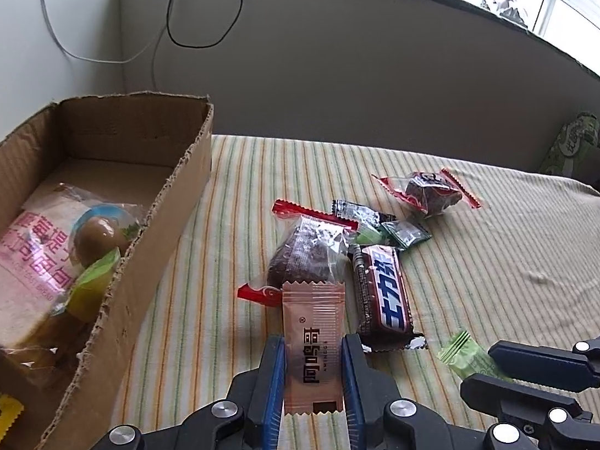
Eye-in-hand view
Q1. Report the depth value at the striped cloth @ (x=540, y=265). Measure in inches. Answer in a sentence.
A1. The camera is separated from the striped cloth @ (x=540, y=265) by 10.2 inches.

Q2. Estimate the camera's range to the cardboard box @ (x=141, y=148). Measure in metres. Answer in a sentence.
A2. The z-distance from the camera to the cardboard box @ (x=141, y=148) is 0.248 metres.

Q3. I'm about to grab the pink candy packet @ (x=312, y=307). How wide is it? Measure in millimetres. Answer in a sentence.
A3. Measured across, the pink candy packet @ (x=312, y=307) comes to 19 millimetres.

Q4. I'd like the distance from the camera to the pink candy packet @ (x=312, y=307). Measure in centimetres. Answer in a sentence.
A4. In this image, the depth of the pink candy packet @ (x=312, y=307) is roughly 11.6 centimetres.

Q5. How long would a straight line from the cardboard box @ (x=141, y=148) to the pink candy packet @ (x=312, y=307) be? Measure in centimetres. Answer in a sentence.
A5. The direct distance between the cardboard box @ (x=141, y=148) and the pink candy packet @ (x=312, y=307) works out to 22.4 centimetres.

